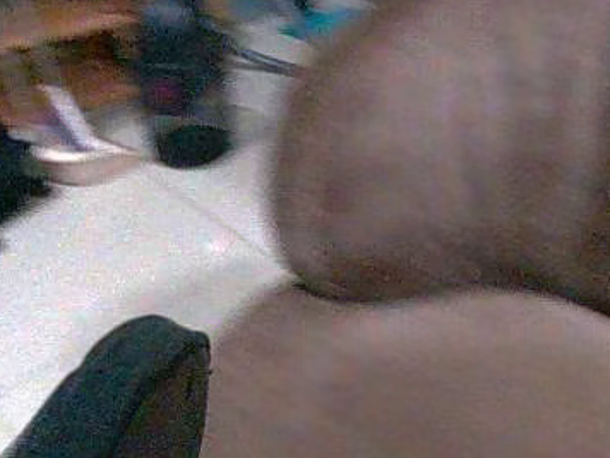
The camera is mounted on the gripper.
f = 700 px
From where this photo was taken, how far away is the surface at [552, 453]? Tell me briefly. In camera coordinates, the surface at [552, 453] has a depth of 20.3 in.
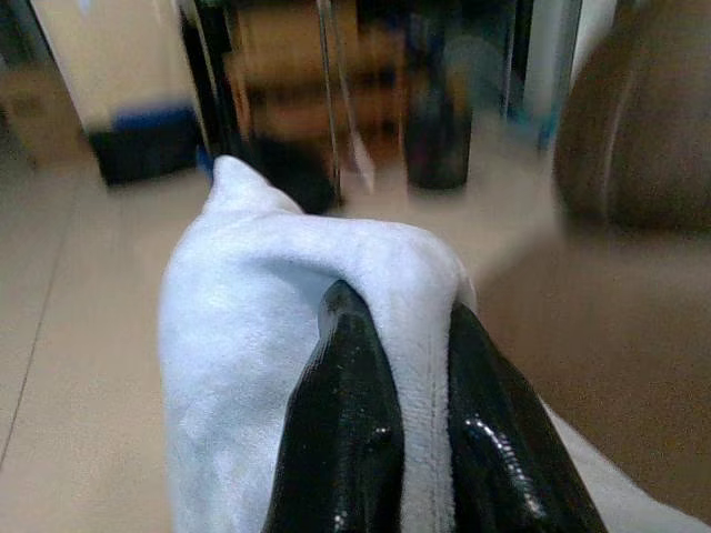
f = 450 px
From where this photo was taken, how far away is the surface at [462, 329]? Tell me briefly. In camera coordinates, the surface at [462, 329] has a depth of 2.7 in.
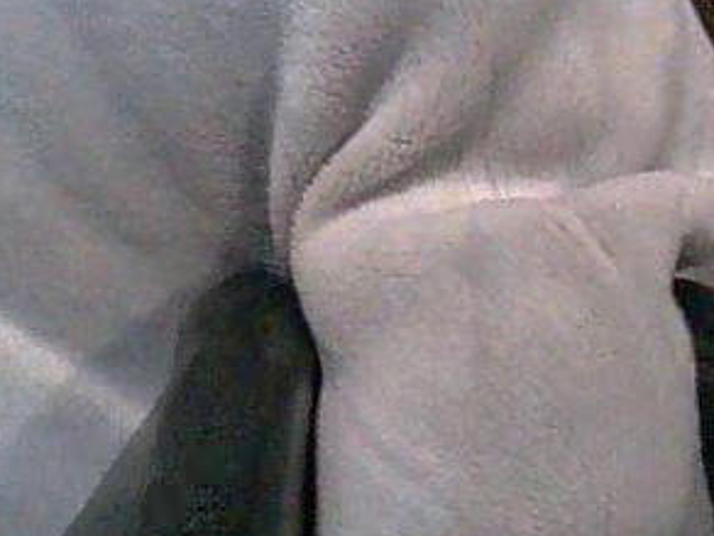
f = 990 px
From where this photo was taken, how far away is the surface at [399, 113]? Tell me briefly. In camera coordinates, the surface at [399, 113] has a depth of 3.2 in.
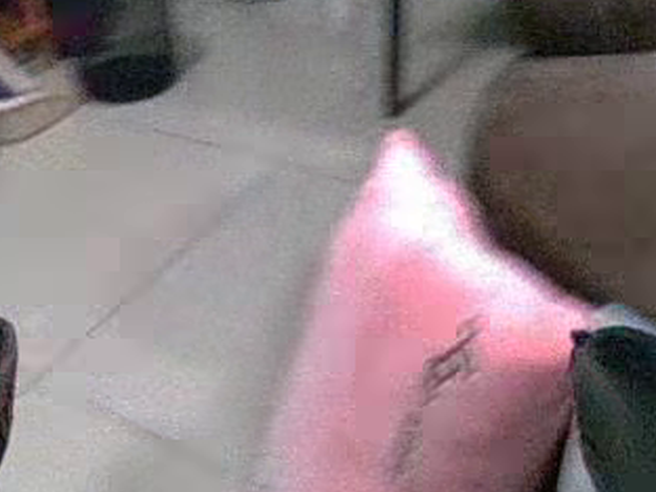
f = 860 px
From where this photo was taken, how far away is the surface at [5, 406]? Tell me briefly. In camera coordinates, the surface at [5, 406] has a depth of 3.8 in.
